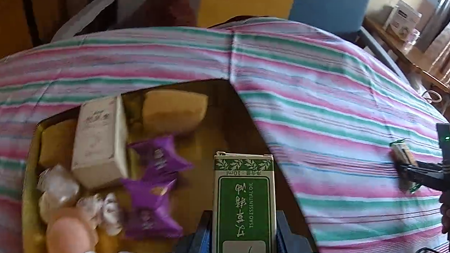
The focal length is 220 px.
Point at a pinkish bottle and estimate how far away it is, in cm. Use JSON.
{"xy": [67, 237], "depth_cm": 15.1}
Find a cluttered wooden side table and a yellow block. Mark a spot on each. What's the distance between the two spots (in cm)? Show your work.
Cluttered wooden side table: at (413, 57), depth ≈ 83.6 cm
Yellow block: at (174, 111), depth ≈ 23.0 cm
Offset in the image plane ≈ 110.0 cm
Depth offset = 83.6 − 23.0 = 60.6 cm
Straight-line distance = √(offset in the image plane² + depth offset²) = √(110.0² + 60.6²) = 125.6 cm
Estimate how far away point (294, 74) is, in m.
0.414
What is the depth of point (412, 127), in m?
0.451
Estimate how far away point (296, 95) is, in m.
0.380
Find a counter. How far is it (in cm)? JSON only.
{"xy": [338, 121], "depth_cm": 37.3}
